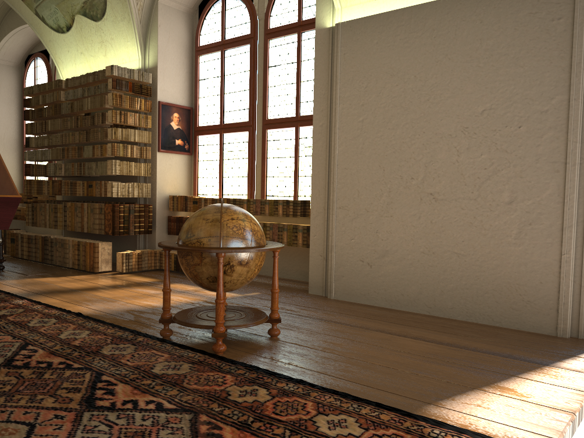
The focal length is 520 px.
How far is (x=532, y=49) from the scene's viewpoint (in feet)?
19.1

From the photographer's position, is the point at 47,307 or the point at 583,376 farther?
the point at 47,307

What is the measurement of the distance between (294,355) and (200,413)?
151cm

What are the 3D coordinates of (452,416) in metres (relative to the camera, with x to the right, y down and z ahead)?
(1.09, 1.34, 3.48)

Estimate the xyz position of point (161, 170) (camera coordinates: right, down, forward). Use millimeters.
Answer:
(-2621, -971, 10356)

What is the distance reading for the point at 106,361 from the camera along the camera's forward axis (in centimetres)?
440

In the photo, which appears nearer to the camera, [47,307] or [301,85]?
[47,307]

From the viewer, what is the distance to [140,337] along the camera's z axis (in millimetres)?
5140

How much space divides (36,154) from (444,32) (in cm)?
900

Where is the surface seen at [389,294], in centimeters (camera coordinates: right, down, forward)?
(132, 103, 698)

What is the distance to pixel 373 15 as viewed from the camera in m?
7.07

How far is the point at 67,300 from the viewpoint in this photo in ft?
23.1

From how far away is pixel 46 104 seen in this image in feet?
36.9

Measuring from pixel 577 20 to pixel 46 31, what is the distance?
1093 centimetres

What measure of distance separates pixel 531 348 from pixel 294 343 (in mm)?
2406

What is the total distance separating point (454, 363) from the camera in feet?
15.2

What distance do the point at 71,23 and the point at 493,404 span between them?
1123 cm

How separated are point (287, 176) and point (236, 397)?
603 cm

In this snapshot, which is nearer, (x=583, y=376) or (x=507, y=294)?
(x=583, y=376)

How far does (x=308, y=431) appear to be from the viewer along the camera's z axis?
10.3ft

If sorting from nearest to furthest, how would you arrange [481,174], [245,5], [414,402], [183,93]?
[414,402], [481,174], [245,5], [183,93]

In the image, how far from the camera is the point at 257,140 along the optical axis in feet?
32.1

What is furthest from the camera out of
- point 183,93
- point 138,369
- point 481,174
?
point 183,93
